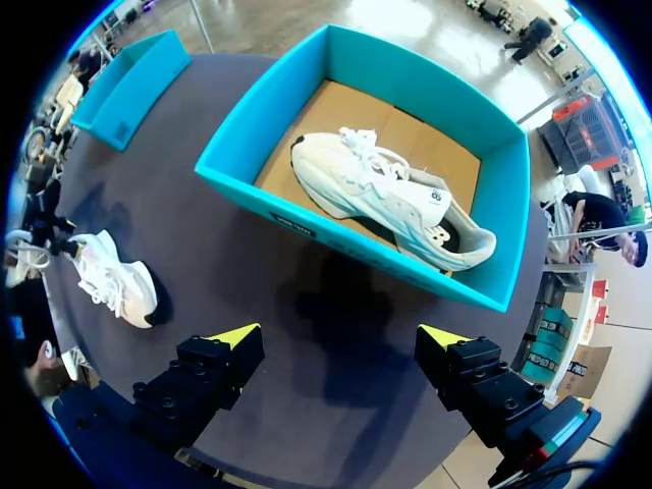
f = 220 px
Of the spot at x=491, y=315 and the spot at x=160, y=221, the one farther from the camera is the spot at x=491, y=315.
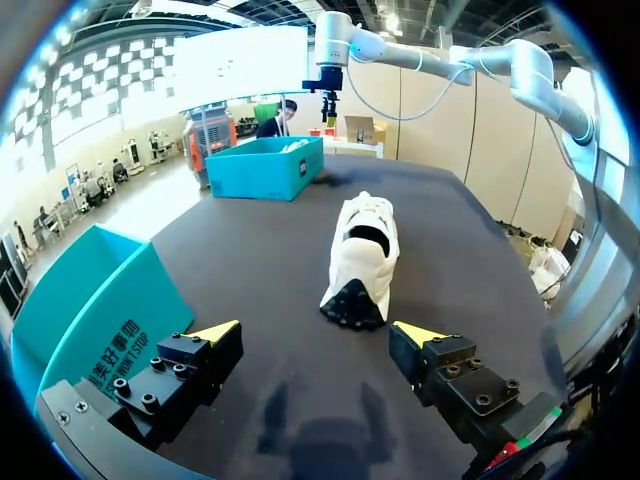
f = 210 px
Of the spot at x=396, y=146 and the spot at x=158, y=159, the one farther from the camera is the spot at x=158, y=159.
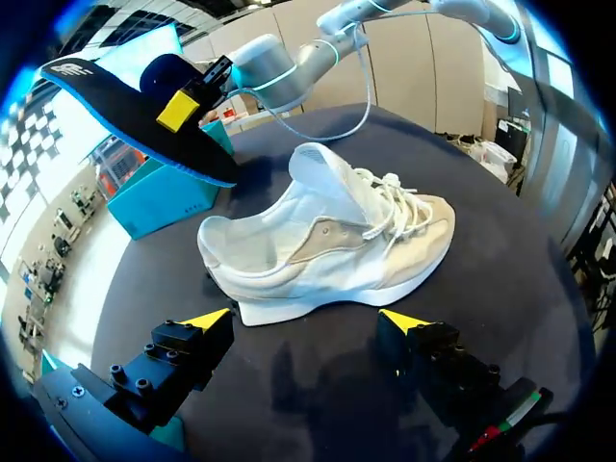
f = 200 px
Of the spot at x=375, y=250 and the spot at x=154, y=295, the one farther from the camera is the spot at x=154, y=295.
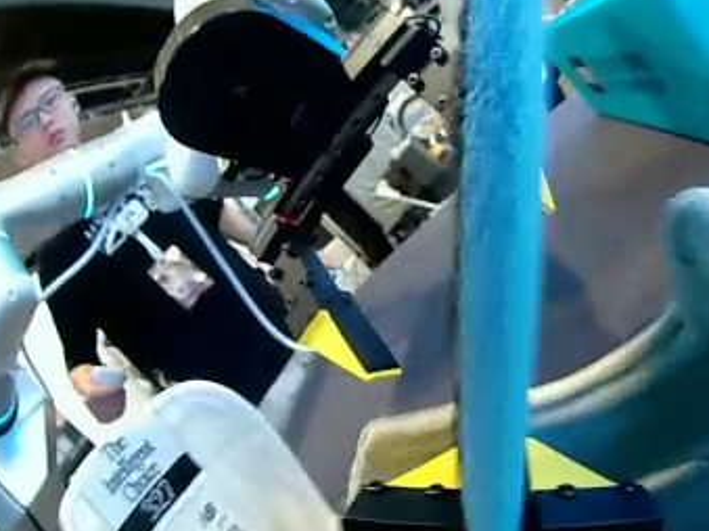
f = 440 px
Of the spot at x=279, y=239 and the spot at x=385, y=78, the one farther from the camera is the spot at x=279, y=239.
